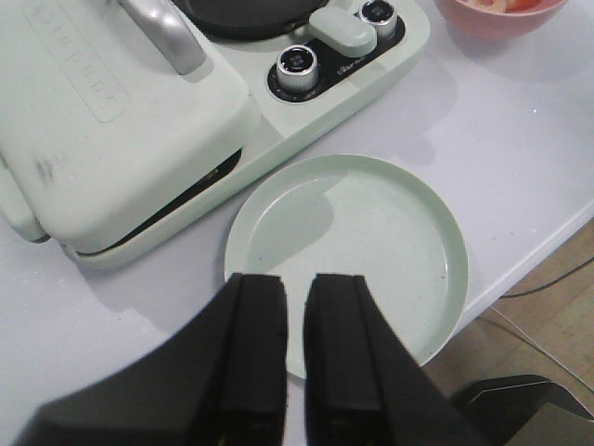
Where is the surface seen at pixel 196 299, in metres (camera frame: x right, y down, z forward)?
(-0.080, 0.077, 0.361)

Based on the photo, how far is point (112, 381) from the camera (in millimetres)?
69

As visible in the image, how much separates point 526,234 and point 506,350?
2.862ft

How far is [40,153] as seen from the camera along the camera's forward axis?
0.304 m

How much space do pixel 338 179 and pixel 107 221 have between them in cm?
19.0

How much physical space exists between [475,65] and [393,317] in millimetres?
267

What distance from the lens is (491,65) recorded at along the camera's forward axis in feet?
1.474

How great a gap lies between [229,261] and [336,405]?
292 mm

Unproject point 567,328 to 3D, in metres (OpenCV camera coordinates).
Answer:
(0.664, 0.310, 1.129)

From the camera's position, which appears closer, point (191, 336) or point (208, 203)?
point (191, 336)

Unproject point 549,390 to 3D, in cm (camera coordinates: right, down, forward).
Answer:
(51.6, 38.5, 93.9)

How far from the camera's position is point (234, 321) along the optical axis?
0.304 feet

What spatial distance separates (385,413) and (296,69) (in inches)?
12.54

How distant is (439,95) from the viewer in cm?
43.8

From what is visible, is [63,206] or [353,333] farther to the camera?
[63,206]

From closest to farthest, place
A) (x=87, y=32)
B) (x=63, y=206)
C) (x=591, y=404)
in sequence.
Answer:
(x=63, y=206), (x=87, y=32), (x=591, y=404)

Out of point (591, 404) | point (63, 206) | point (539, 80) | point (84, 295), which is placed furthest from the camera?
point (591, 404)

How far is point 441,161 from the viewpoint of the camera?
0.406 meters

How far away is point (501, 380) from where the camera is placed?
105.5cm

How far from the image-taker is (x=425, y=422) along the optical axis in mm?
66

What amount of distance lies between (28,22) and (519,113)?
420mm

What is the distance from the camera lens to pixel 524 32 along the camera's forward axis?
1.383 feet
